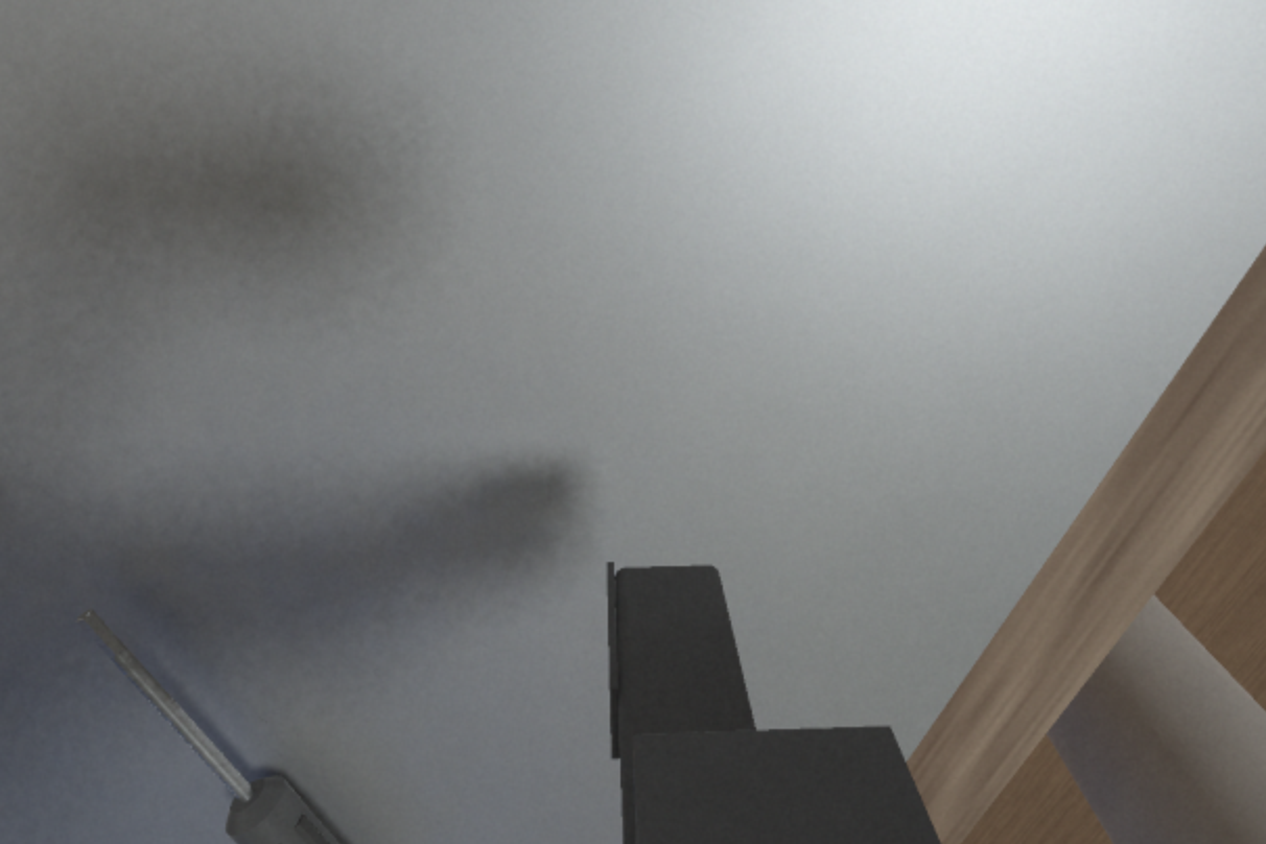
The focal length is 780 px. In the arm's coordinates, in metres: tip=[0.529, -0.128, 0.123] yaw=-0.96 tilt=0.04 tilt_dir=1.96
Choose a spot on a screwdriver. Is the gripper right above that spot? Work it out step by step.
Screwdriver: pixel (258, 807)
Spot straight below the gripper: (375, 442)
Error right in the image ≈ -0.032 m
Error up in the image ≈ -0.081 m
Image right, in the arm's axes = (cos(yaw), sin(yaw)) = (cos(-0.96), sin(-0.96)) = (0.574, -0.819)
Image up, in the arm's axes = (-sin(yaw), cos(yaw)) = (0.819, 0.574)
Move = error right × image right + error up × image up = -0.032 × (0.574, -0.819) + (-0.081) × (0.819, 0.574) = (-0.085, -0.020) m
Goal = tip + move = (0.529, -0.128) + (-0.085, -0.020) = (0.444, -0.148) m
Length of the move = √((-0.085)² + (-0.020)²) = 0.087 m
Lined up (within 0.02 m)? 0.087 ≥ 0.02, so no
